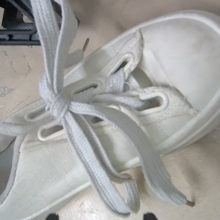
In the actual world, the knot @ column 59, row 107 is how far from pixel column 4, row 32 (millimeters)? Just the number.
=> 63
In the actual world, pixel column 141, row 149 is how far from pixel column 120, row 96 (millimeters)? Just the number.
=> 36
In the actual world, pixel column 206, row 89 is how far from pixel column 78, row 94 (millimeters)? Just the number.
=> 81
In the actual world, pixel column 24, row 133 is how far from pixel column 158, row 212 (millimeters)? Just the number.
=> 120
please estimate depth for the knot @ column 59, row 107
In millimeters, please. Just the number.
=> 133
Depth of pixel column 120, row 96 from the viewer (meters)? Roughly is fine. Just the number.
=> 0.15
